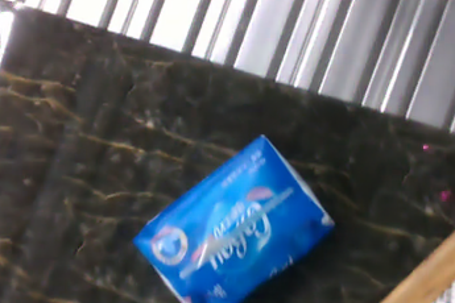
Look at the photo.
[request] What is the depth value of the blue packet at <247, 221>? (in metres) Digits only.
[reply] 0.472
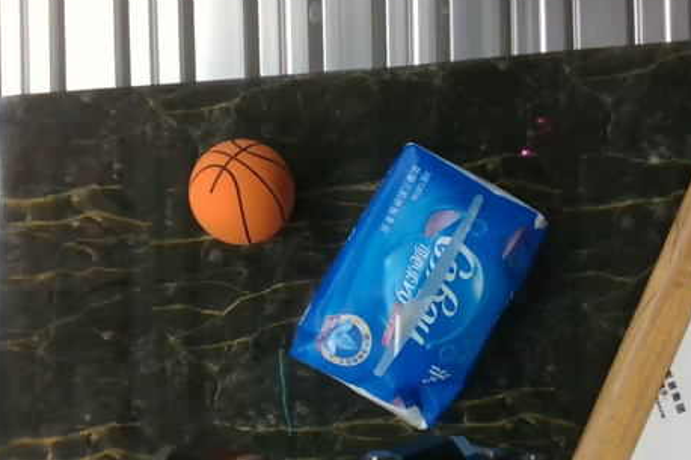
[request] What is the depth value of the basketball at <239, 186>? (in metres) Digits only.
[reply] 0.365
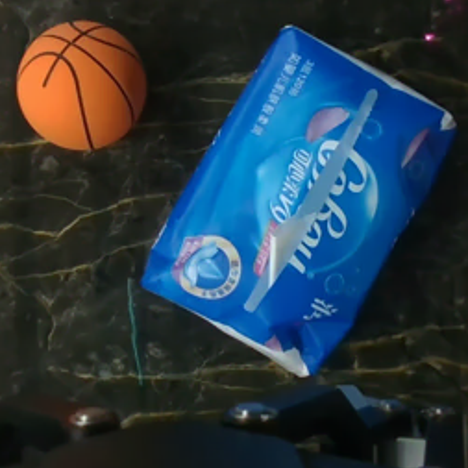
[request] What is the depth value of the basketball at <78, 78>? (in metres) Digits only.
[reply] 0.365
